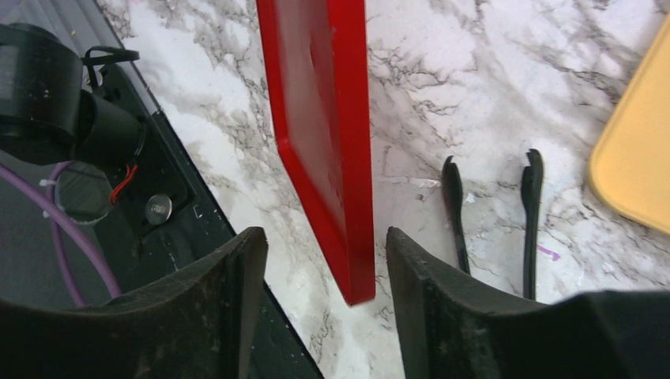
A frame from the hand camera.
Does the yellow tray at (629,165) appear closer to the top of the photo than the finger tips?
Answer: yes
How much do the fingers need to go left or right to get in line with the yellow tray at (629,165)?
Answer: right: 21.2 centimeters
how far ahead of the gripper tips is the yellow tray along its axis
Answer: about 8.6 centimeters
